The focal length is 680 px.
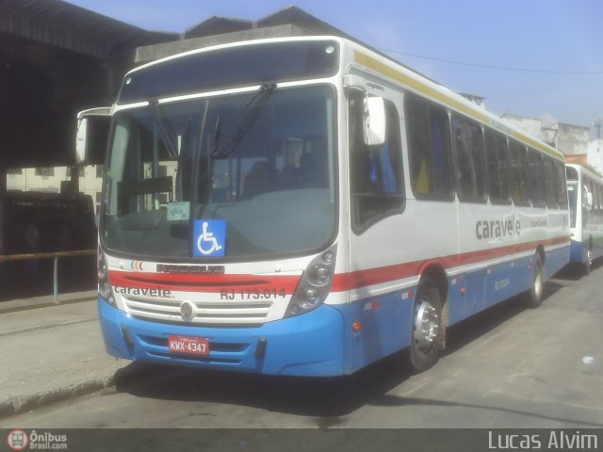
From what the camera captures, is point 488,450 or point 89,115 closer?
point 488,450

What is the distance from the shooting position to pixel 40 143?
24859mm

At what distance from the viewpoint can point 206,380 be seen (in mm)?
7309

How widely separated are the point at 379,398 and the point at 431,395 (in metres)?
0.52

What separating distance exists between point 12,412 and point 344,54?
437 cm

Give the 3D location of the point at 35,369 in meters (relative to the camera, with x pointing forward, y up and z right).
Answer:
(7.31, -1.55, -2.88)

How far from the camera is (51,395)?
21.3 feet

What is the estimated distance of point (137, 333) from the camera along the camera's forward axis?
6027 mm

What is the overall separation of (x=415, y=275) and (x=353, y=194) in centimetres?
162

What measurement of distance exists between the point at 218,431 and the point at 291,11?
878 centimetres

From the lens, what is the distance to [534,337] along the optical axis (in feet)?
31.4

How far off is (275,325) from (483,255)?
454 cm

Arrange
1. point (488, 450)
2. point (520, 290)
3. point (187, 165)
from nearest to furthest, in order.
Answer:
point (488, 450)
point (187, 165)
point (520, 290)

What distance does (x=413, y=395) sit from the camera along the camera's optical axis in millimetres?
6477

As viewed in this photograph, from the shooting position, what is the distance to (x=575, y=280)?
18.1 metres

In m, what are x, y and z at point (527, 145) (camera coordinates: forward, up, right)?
(11.85, 1.41, 3.95)

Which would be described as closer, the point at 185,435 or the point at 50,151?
the point at 185,435

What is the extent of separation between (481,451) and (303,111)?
118 inches

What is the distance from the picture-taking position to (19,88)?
1695 centimetres

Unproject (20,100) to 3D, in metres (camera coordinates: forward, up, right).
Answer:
(17.84, 3.32, -7.42)

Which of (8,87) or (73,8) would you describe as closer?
(73,8)

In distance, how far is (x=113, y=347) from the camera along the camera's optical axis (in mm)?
6227

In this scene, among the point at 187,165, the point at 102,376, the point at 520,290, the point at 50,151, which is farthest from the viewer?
the point at 50,151
